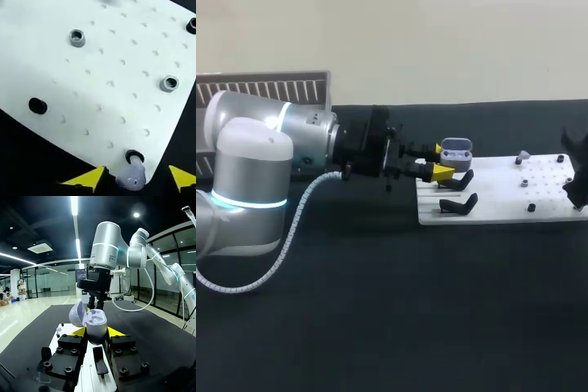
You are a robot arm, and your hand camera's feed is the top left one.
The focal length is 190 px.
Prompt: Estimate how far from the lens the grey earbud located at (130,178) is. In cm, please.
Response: 10.1 centimeters.

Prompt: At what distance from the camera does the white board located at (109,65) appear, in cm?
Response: 14.8 centimeters.

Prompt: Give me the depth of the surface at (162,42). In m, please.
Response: 0.149 meters.

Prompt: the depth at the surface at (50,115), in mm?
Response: 145 millimeters.

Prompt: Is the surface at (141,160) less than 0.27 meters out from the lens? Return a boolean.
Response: True

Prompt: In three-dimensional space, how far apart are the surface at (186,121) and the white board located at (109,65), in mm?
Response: 77 millimeters.

